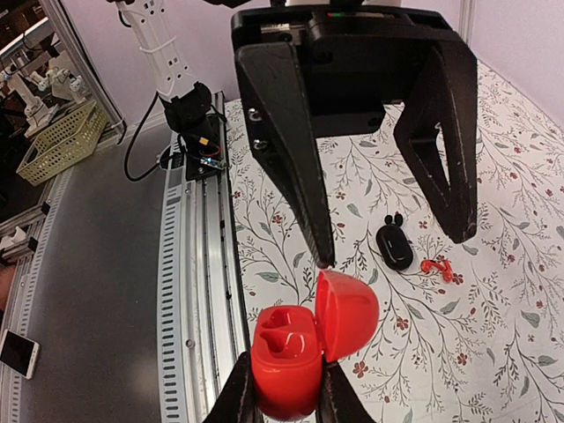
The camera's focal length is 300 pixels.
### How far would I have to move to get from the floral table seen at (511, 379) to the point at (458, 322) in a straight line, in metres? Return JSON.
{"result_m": 0.104}

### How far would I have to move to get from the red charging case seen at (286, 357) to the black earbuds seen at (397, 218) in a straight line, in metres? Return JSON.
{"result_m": 0.358}

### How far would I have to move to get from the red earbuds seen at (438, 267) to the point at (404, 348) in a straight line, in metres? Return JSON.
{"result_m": 0.114}

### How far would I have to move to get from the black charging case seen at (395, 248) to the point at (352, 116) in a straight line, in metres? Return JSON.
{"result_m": 0.259}

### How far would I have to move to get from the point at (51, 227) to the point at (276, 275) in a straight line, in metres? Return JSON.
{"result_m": 0.573}

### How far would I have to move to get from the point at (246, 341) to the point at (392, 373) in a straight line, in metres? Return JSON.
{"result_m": 0.180}

